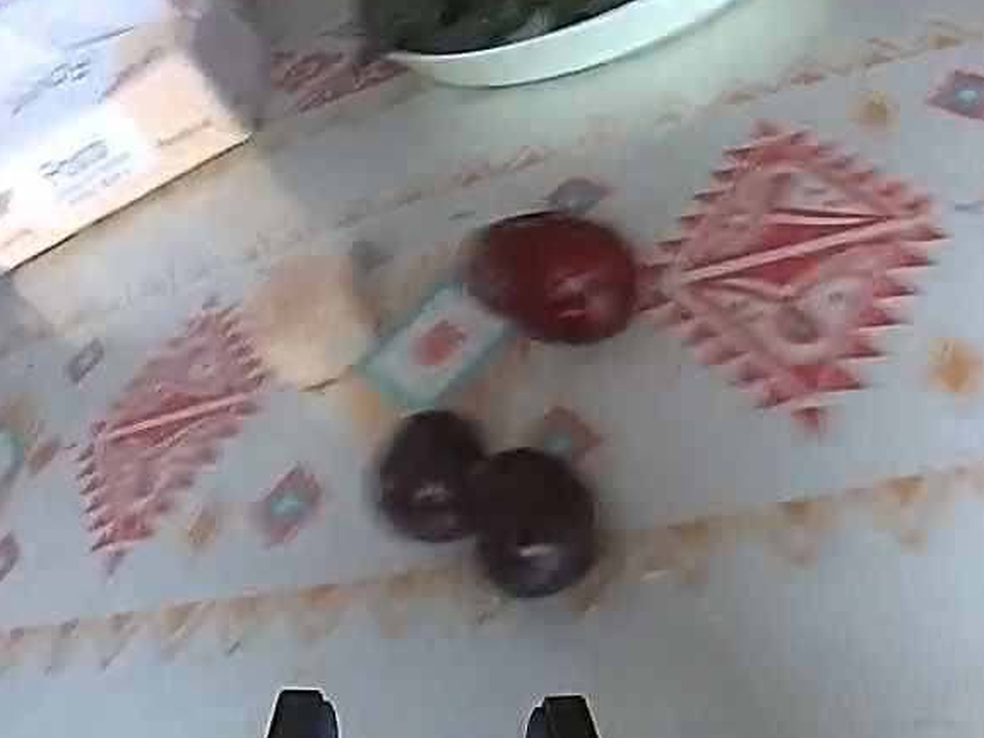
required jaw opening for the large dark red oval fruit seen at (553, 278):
0.03 meters.
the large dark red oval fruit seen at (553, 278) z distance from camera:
0.23 meters.
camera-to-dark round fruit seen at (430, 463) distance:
0.21 meters.
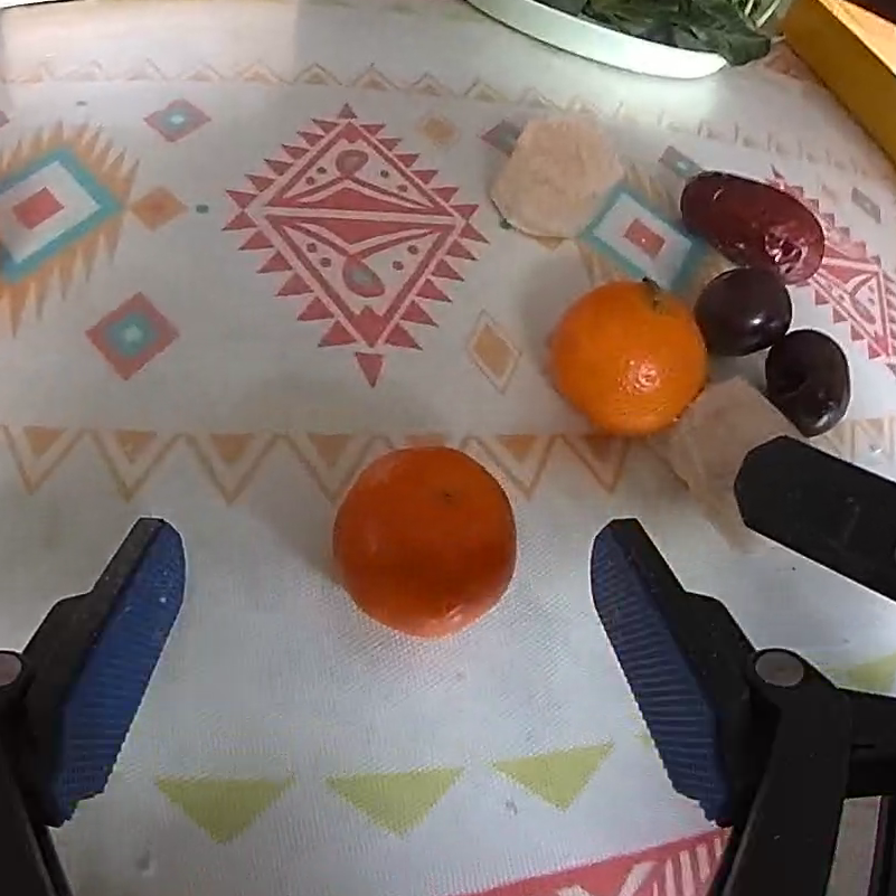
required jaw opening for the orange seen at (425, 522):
0.03 meters.
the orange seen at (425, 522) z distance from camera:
0.11 meters.
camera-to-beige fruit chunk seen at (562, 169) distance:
0.19 meters.
